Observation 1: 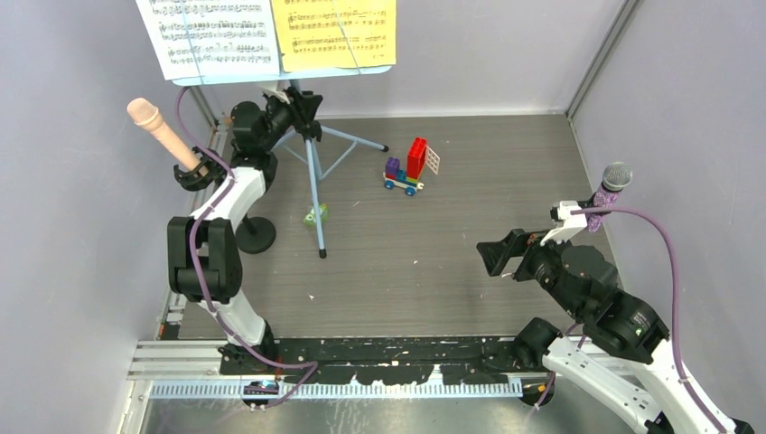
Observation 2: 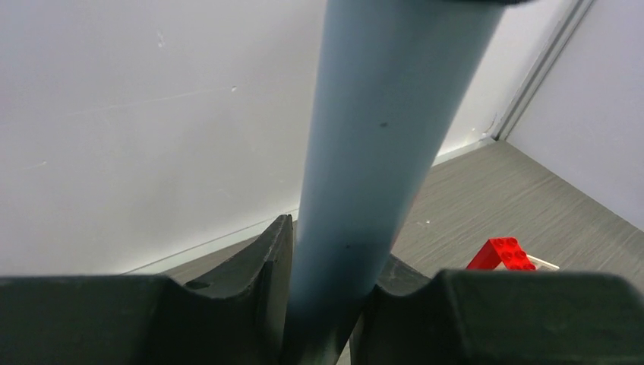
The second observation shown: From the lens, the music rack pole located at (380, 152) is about 4.9 centimetres away.
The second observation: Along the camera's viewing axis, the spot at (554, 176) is 73.8 centimetres out.
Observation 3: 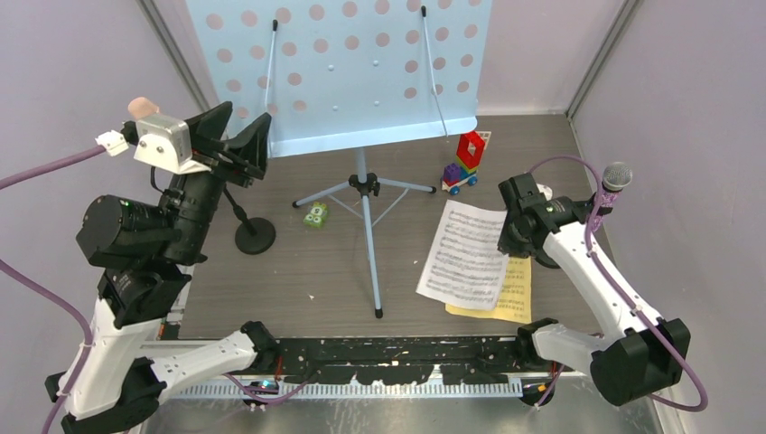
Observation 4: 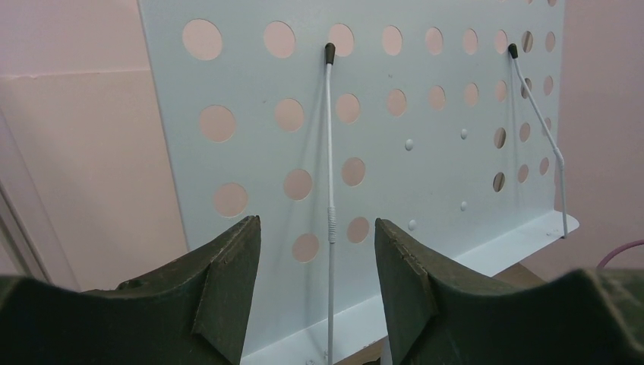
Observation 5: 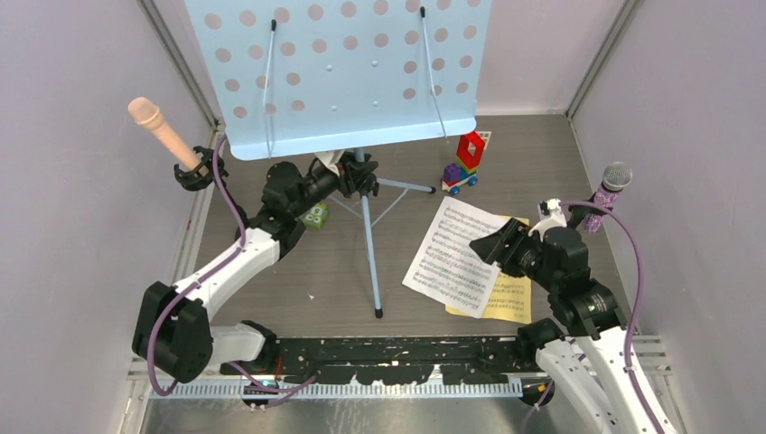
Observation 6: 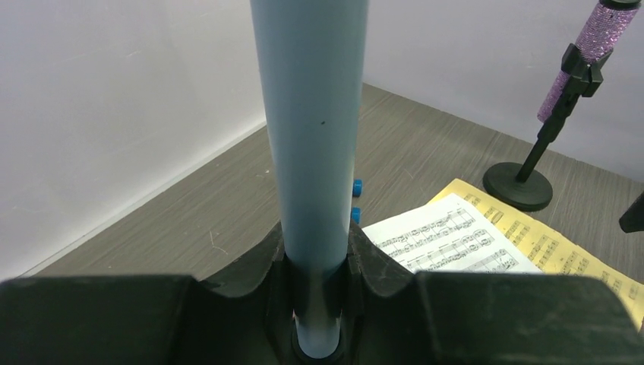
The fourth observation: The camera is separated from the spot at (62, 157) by 56.6 centimetres.
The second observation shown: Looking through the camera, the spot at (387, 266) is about 8.8 centimetres away.
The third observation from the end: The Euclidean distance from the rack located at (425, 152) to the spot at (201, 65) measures 17.2 centimetres.
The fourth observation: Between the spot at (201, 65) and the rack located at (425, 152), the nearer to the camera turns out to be the spot at (201, 65).
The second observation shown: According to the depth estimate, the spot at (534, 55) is 70.1 centimetres from the camera.
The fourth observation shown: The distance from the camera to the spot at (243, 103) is 17.7 centimetres.
